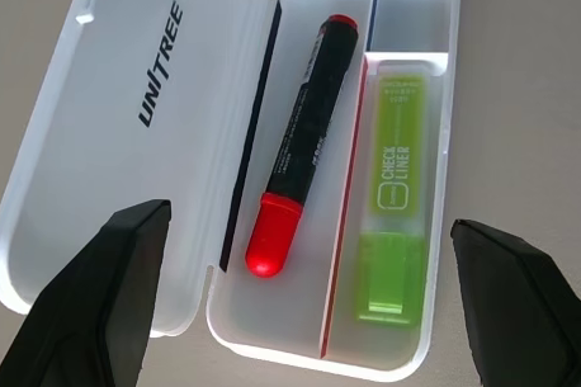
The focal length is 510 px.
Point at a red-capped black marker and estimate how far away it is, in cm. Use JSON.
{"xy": [301, 150], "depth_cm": 21.6}
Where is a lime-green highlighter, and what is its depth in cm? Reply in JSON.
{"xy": [392, 201], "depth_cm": 19.9}
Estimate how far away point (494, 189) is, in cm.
20.6
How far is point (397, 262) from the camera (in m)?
0.191
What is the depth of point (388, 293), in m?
0.189
